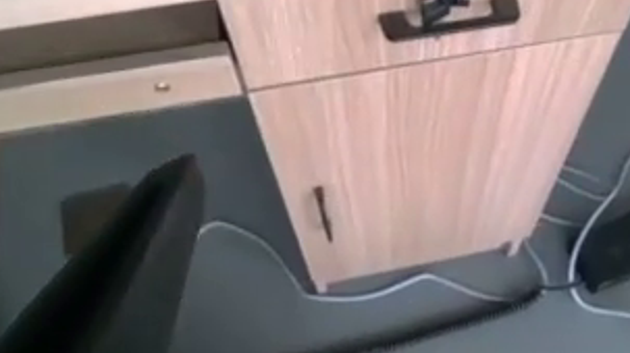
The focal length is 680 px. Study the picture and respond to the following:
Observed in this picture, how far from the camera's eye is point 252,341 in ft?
3.341

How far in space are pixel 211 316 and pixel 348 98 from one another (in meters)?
0.557

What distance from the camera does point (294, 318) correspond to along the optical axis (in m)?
1.031

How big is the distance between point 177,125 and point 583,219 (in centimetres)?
70.9

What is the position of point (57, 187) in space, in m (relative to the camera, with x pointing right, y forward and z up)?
(-0.401, 1.140, -0.020)

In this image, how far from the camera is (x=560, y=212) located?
44.56 inches

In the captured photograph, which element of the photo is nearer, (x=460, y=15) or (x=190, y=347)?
(x=460, y=15)

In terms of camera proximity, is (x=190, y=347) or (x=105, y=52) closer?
(x=105, y=52)

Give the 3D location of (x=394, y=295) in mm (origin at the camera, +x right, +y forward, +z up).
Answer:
(130, 1071, -192)

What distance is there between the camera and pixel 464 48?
548 millimetres

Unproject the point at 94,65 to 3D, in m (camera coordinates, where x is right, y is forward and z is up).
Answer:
(-0.157, 0.524, 0.081)

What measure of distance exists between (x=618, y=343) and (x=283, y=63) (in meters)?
0.778

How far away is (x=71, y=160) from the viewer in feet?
3.808

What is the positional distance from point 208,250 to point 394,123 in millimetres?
531

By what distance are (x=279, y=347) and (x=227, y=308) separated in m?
0.101

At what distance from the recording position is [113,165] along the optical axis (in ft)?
3.767

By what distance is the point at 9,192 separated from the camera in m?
1.145

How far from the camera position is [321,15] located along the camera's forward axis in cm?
49.2

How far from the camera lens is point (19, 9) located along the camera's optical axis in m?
0.439

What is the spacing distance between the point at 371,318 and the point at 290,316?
0.125 meters
